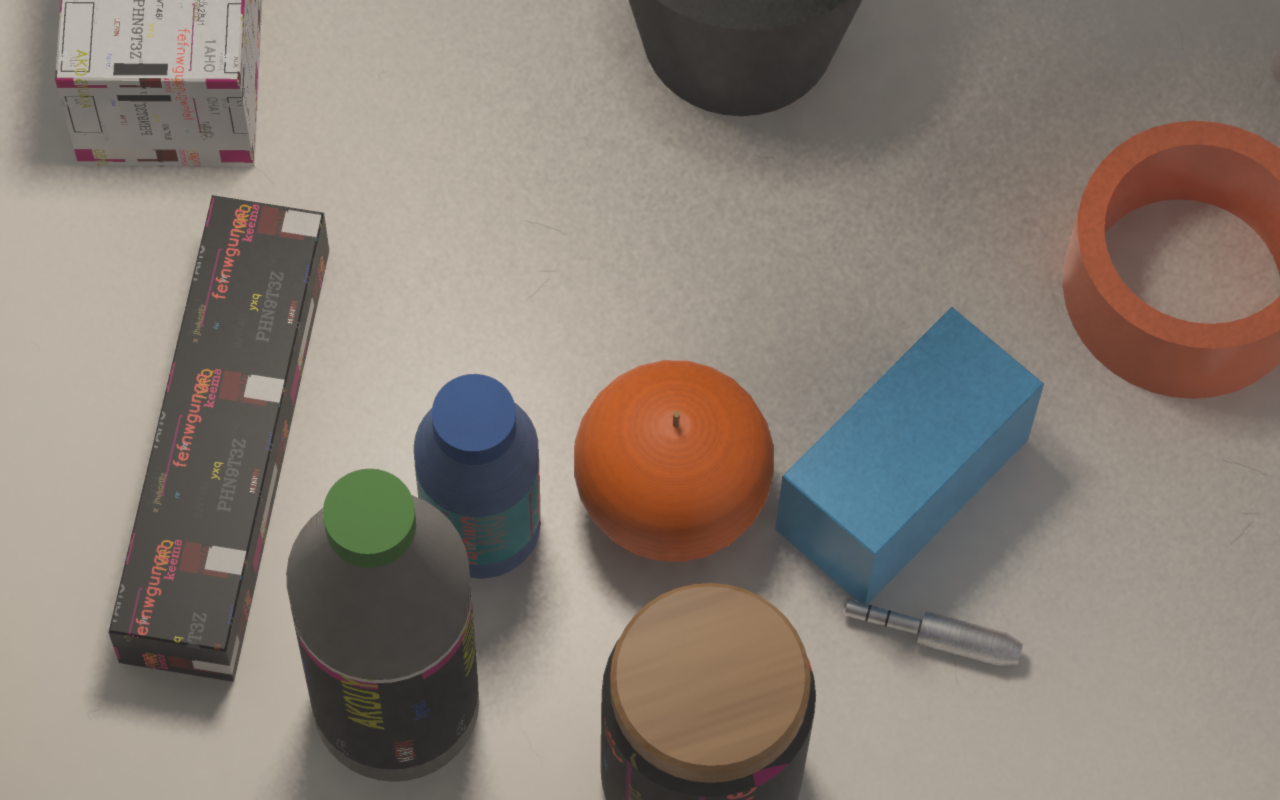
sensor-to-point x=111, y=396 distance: 1.44 m
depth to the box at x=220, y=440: 1.40 m
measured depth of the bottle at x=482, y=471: 1.34 m
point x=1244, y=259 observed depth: 1.47 m
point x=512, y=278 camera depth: 1.47 m
